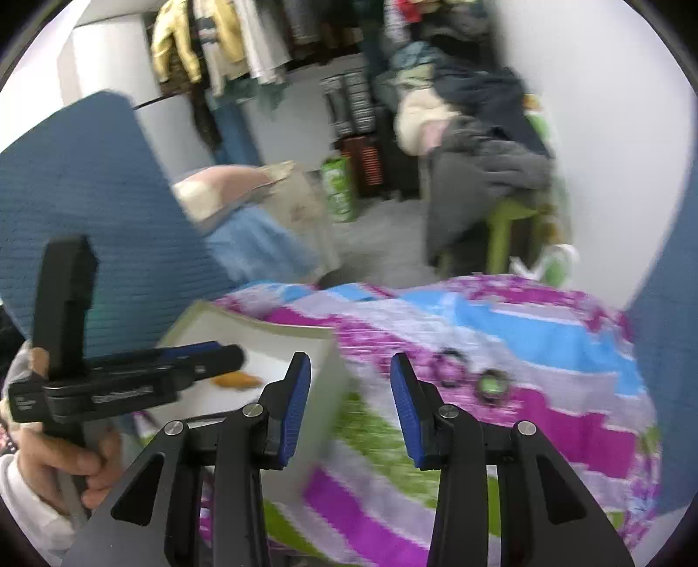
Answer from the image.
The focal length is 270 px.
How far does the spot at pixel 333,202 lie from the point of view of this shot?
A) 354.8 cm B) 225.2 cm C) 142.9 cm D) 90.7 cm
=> C) 142.9 cm
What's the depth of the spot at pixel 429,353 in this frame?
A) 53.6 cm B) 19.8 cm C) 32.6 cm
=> C) 32.6 cm
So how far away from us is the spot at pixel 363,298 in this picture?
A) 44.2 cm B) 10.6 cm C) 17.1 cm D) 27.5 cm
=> A) 44.2 cm
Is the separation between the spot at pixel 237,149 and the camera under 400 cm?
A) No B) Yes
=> B) Yes
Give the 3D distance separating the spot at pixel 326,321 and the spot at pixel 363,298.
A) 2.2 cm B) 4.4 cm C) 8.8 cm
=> C) 8.8 cm
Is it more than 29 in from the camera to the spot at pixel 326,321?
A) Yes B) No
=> B) No
